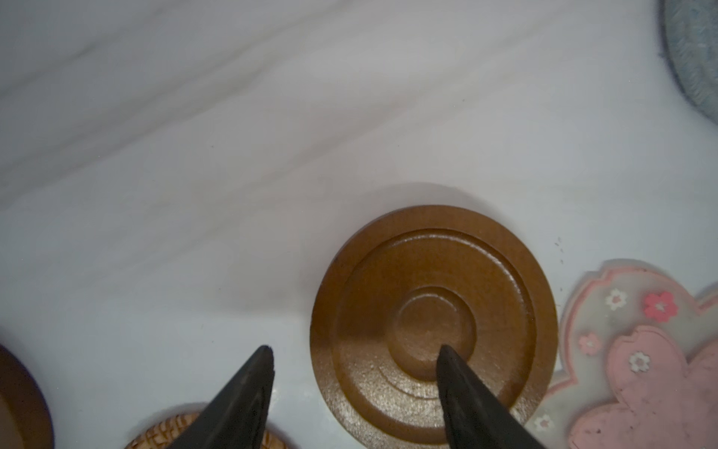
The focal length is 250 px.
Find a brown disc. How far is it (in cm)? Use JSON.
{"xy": [432, 279], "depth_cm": 11.2}
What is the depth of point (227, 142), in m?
0.118
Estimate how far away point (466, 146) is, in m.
0.118
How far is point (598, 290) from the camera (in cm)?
12.0
